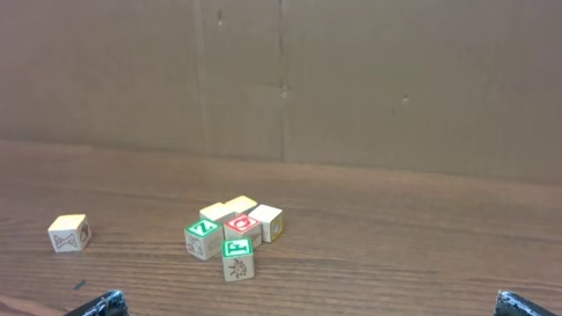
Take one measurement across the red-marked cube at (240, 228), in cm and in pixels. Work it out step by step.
Physical size: about 4.1 cm
Edge pixels: (225, 224), (260, 234)
Size in pixels = sqrt((260 - 225)^2 + (234 - 224)^2) = 36 px
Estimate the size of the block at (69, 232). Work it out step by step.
Physical size: about 3.9 cm
Edge pixels: (68, 216), (71, 250)
Size in pixels = sqrt((71 - 68)^2 + (250 - 216)^2) = 34 px
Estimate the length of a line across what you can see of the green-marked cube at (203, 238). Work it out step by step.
Physical size: about 4.3 cm
Edge pixels: (203, 220), (203, 259)
Size in pixels = 259 - 220 = 39 px
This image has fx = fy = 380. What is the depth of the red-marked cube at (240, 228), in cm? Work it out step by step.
Depth = focal length * physical size / size in pixels = 380 * 4.1 / 36 = 43.3 cm
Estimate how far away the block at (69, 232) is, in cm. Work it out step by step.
Depth = focal length * physical size / size in pixels = 380 * 3.9 / 34 = 43.6 cm
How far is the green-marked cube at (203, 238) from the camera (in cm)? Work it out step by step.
Depth = focal length * physical size / size in pixels = 380 * 4.3 / 39 = 41.9 cm
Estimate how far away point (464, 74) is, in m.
0.545
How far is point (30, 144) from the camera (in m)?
0.733
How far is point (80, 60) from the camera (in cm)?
66.9
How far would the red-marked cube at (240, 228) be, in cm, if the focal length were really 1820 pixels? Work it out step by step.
Depth = focal length * physical size / size in pixels = 1820 * 4.1 / 36 = 207.3 cm
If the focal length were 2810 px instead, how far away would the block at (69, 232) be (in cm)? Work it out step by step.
Depth = focal length * physical size / size in pixels = 2810 * 3.9 / 34 = 322.3 cm
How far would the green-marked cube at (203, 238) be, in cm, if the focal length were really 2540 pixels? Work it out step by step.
Depth = focal length * physical size / size in pixels = 2540 * 4.3 / 39 = 280.1 cm
